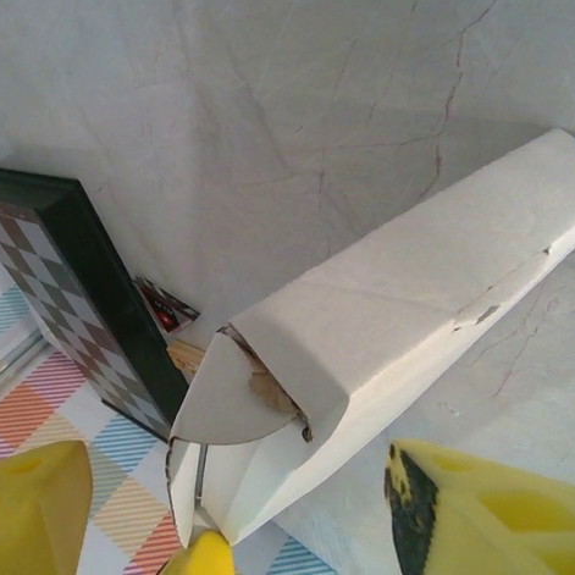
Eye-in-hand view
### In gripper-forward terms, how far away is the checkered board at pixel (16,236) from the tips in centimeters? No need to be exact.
Around 33 cm

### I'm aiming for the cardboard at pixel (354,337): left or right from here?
Right

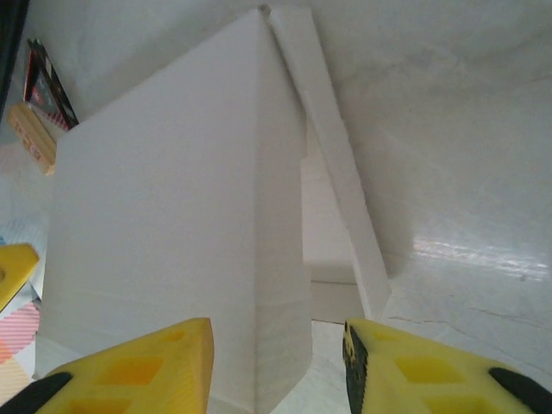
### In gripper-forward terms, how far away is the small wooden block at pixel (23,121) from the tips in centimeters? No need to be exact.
Around 23 cm

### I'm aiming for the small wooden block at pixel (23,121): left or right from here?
Left

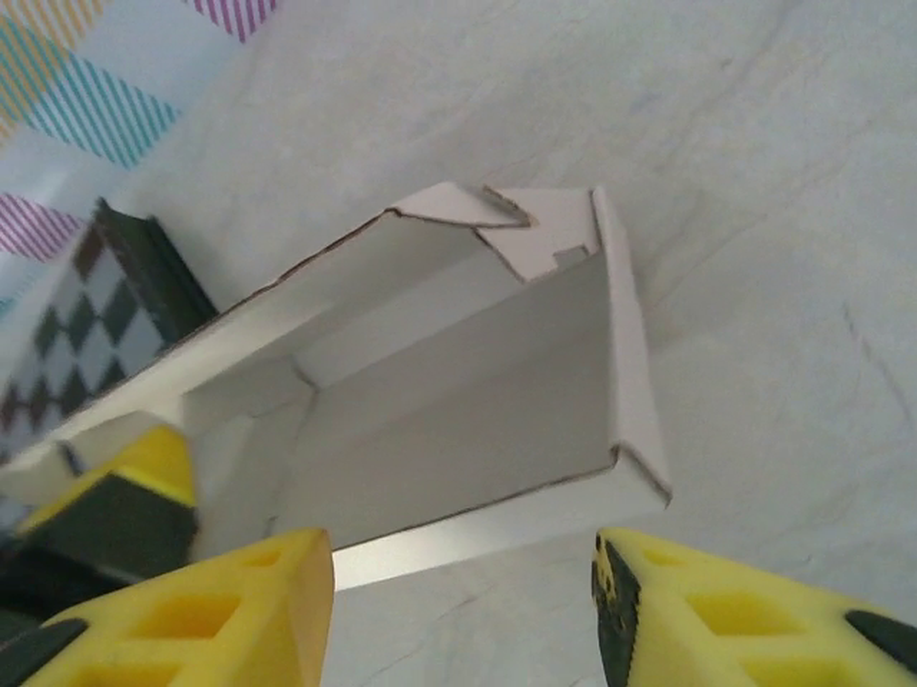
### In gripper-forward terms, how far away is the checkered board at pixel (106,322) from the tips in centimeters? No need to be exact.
Around 30 cm

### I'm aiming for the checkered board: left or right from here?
Left

